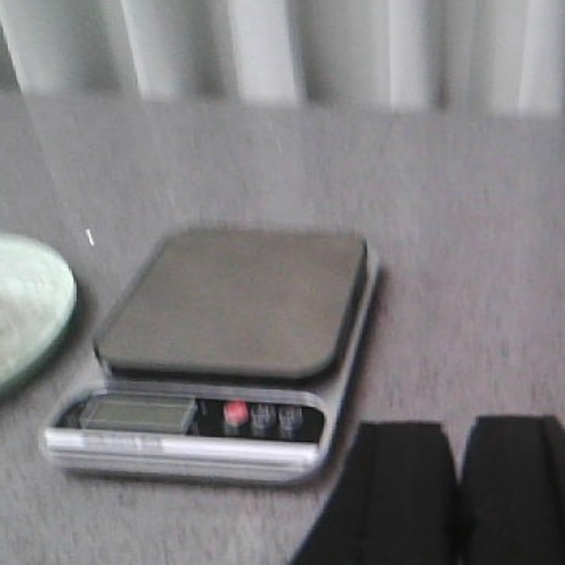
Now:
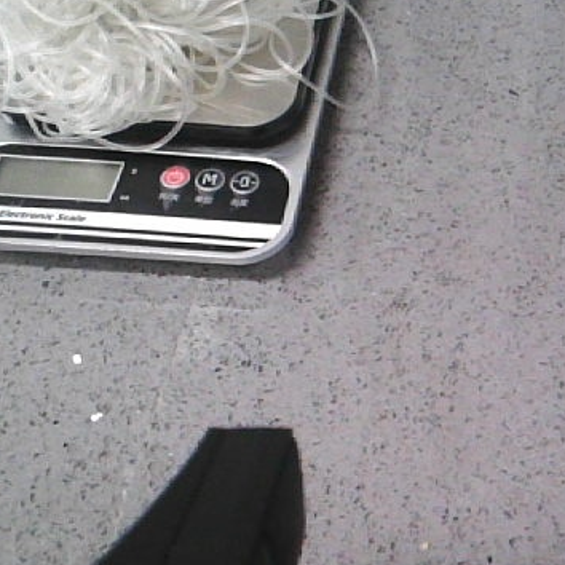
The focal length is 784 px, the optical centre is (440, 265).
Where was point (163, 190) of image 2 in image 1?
[225, 418]
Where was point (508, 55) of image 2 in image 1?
[499, 322]
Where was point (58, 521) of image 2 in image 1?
out of view
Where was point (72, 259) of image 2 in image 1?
[144, 477]
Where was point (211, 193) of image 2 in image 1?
[263, 421]
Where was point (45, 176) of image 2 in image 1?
[133, 410]
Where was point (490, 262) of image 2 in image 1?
hidden
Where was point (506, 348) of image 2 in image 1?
hidden
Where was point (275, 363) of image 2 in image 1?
hidden
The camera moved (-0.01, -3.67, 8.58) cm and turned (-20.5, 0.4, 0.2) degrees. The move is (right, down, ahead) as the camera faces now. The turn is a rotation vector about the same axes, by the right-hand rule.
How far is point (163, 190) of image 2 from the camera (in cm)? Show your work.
Same point in image 1: (225, 418)
Lens distortion: small
Without the rotation = (225, 418) rotated by (20.5, -0.4, -0.2) degrees = (220, 135)
Shift in x = 220 - 163 = 57 px
Pixels from centre = 220 - 440 = -220 px
Depth = (focal length · move right - pixels from centre · move ahead) / shift = (784 · (-0.01) - (-220) · 8.58) / 57 = (-7.84 - (-1887.6)) / 57 = 1879.76 / 57 = 33.0 cm
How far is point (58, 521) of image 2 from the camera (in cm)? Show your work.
Same point in image 1: out of view, so can't triangulate
Estimated depth ≈ 27.0 cm
